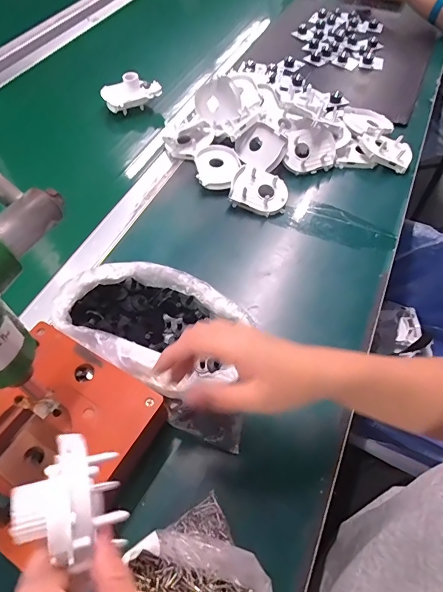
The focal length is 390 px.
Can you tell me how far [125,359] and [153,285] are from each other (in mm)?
114

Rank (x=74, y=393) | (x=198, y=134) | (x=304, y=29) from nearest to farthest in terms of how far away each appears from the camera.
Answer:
(x=74, y=393) → (x=198, y=134) → (x=304, y=29)

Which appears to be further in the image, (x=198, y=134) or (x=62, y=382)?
(x=198, y=134)

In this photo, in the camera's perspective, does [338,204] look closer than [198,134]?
Yes

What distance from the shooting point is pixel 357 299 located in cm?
48.8

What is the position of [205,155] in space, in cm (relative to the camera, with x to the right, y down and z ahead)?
(-2.5, -21.3, 59.0)

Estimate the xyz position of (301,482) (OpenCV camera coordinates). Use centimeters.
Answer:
(7.5, 17.5, 36.4)

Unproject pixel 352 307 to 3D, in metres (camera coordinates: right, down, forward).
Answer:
(0.163, 0.014, 0.484)

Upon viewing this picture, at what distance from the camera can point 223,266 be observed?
1.710 ft

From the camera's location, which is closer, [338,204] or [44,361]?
[44,361]

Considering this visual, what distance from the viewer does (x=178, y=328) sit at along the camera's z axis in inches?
17.79

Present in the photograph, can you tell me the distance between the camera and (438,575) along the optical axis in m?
0.23

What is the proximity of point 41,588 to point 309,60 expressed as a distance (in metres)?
0.91

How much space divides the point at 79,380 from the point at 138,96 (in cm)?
53.5

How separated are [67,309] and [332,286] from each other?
321 millimetres

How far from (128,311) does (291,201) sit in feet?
0.96

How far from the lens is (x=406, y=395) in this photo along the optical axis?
32.6cm

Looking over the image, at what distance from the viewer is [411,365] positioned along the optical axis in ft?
1.10

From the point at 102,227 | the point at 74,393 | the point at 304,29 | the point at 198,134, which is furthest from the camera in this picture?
the point at 304,29

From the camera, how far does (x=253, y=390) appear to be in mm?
284

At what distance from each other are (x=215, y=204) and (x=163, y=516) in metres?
0.40

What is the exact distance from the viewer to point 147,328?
447mm

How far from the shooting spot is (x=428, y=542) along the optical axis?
0.795 ft
